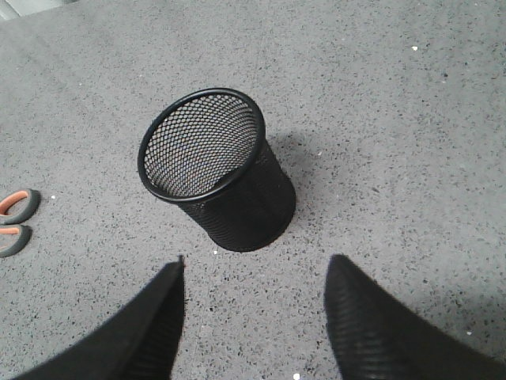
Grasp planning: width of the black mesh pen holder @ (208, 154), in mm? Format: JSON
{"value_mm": 78}
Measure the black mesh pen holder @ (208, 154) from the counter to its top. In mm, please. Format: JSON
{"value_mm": 94}
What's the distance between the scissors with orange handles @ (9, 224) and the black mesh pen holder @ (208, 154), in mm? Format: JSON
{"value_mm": 254}
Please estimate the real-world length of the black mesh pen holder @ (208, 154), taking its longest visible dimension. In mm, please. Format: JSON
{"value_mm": 123}
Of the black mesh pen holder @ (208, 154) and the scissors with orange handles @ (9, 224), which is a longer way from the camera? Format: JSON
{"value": "scissors with orange handles"}
